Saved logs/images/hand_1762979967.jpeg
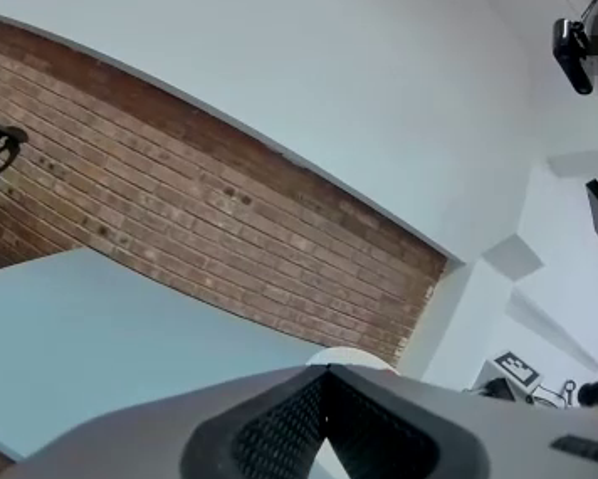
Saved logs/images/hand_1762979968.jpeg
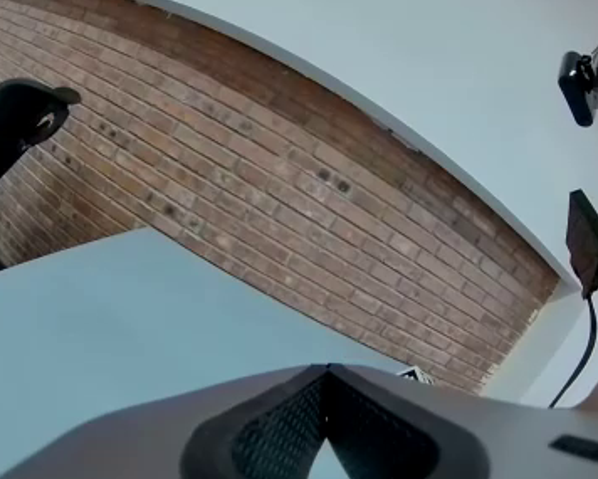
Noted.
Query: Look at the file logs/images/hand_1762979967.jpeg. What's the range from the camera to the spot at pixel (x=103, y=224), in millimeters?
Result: 867 mm.
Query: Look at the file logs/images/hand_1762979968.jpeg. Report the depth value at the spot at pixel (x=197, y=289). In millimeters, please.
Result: 659 mm.
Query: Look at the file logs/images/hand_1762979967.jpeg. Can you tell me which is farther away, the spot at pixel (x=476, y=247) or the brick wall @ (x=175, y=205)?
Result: The spot at pixel (x=476, y=247).
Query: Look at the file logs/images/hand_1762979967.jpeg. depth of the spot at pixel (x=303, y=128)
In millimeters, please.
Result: 873 mm.
